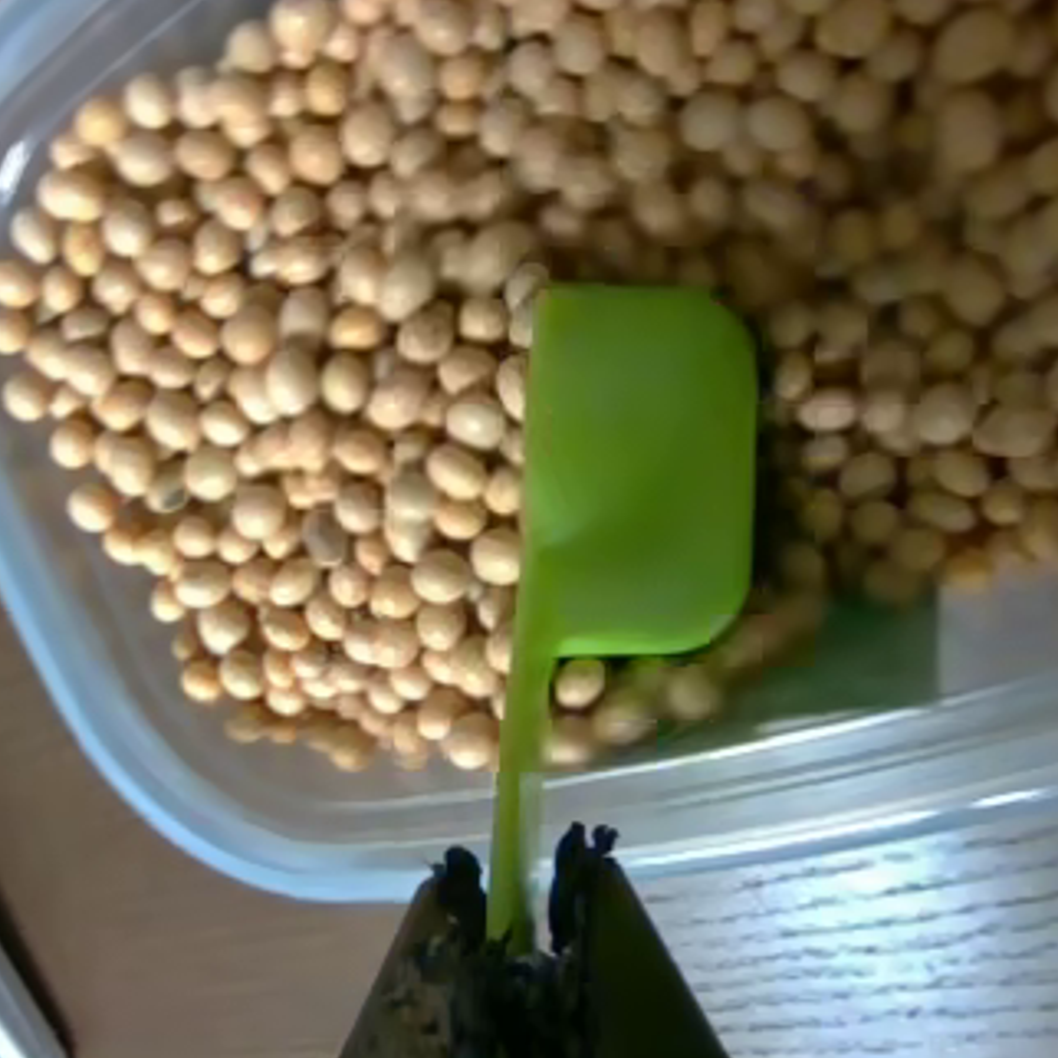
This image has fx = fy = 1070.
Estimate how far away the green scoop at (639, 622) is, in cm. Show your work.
Real span ≈ 2.2 cm
Edge pixels: (518, 613), (728, 629)
Apparent span = sqrt((728 - 518)^2 + (629 - 613)^2) = 211 px
Depth = focal length * real span / apparent span = 1070 * 2.2 / 211 = 11.2 cm
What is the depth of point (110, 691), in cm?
14.7
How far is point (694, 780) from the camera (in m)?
0.120
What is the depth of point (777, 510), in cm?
12.1
